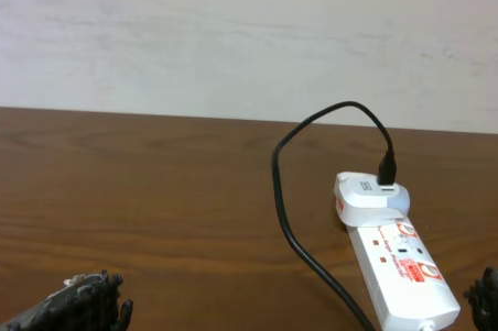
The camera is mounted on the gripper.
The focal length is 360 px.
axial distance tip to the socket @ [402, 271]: 16.8 centimeters
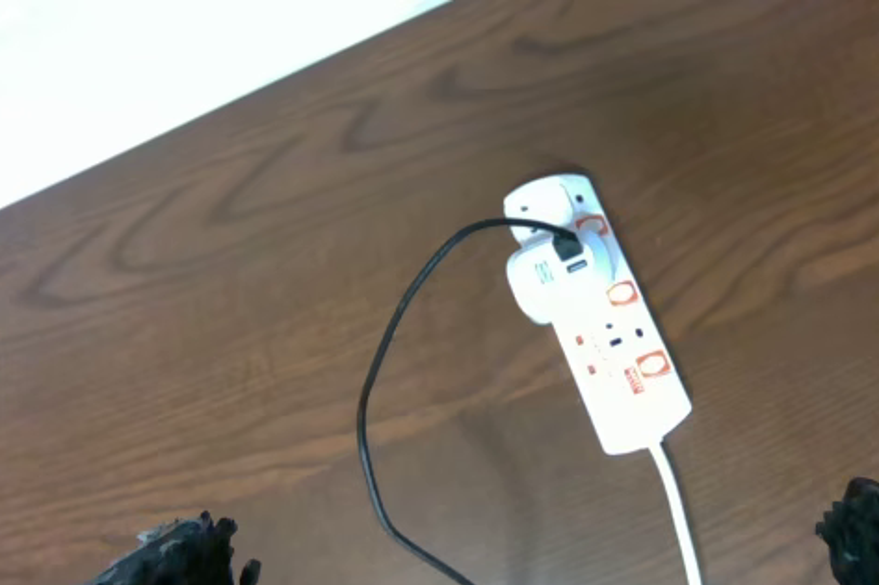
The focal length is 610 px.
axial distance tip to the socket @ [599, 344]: 30.1 centimeters
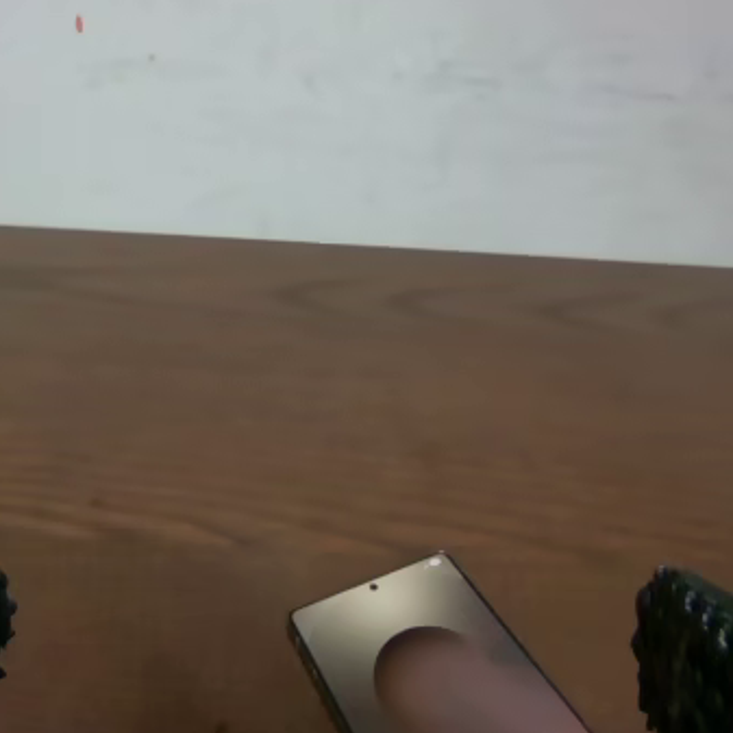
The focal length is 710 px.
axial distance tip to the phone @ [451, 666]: 11.3 centimeters
